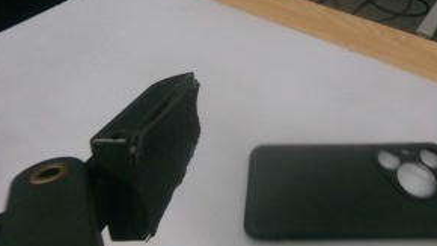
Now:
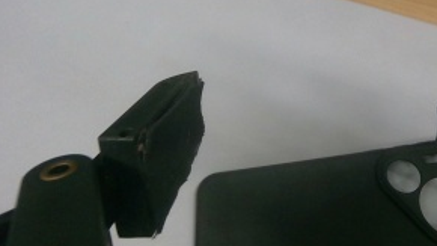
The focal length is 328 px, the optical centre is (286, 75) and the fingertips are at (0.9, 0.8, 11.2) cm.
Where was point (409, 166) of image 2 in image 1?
[392, 154]
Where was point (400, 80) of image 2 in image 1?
[393, 107]
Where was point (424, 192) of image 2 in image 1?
[400, 170]
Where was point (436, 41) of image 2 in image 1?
[420, 86]
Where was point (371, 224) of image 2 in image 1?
[365, 183]
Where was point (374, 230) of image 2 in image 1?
[367, 187]
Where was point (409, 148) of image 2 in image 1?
[393, 144]
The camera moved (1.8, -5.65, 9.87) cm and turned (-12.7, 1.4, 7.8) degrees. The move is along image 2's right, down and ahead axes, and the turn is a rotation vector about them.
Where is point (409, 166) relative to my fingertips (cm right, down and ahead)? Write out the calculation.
Same point in image 1: (392, 154)
Lens distortion: small
Without the rotation = (392, 154) rotated by (12.7, -1.4, -7.8) degrees = (385, 66)
Parallax in y = 66 − 166 = -100 px
Pixels from centre = 66 − 75 = -9 px
Depth = (focal length × move down − pixels from centre × move ahead) ÷ parallax = (328 × (-5.65) − (-9) × 9.87) ÷ (-100) = (-1853.2 − (-88.83)) ÷ (-100) = -1764.37 ÷ (-100) = 17.6 cm
Right of the camera = (x − centre x) × depth ÷ focal length = (409 − 286) × 17.6 ÷ 328 = 6.6 cm
Down from the camera = (y − centre y) × depth ÷ focal length = (166 − 75) × 17.6 ÷ 328 = 4.9 cm
From the fingertips = (right, down, depth) − fingertips = (6.6, 4.9, 17.6) − (0.9, 0.8, 11.2) = (5.7, 4.1, 6.4) cm
Between the fingers? no
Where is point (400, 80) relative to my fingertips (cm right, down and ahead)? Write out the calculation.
Same point in image 1: (393, 107)
Lens distortion: small
Without the rotation = (393, 107) rotated by (12.7, -1.4, -7.8) degrees = (383, 20)
Parallax in y = 20 − 80 = -60 px
Pixels from centre = 20 − 75 = -55 px
Depth = (focal length × move down − pixels from centre × move ahead) ÷ parallax = (328 × (-5.65) − (-55) × 9.87) ÷ (-60) = (-1853.2 − (-542.85)) ÷ (-60) = -1310.35 ÷ (-60) = 21.8 cm
Right of the camera = (x − centre x) × depth ÷ focal length = (400 − 286) × 21.8 ÷ 328 = 7.6 cm
Down from the camera = (y − centre y) × depth ÷ focal length = (80 − 75) × 21.8 ÷ 328 = 0.3 cm
From the fingertips = (right, down, depth) − fingertips = (7.6, 0.3, 21.8) − (0.9, 0.8, 11.2) = (6.7, -0.5, 10.6) cm
Between the fingers? no
